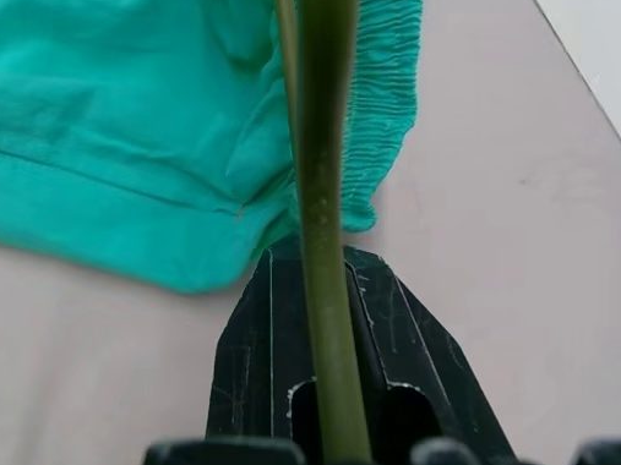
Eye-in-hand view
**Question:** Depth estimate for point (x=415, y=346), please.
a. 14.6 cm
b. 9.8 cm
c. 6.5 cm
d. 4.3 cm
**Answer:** c.

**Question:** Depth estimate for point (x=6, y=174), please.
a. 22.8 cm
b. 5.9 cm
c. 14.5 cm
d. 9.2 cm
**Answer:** c.

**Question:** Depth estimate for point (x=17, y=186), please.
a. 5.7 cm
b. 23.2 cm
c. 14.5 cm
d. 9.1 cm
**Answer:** c.

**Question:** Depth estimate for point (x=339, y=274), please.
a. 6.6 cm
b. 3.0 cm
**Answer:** a.

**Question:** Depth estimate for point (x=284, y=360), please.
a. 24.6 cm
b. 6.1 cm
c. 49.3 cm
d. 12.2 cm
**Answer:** b.

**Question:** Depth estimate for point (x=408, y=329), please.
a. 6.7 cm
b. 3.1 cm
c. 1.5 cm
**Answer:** a.

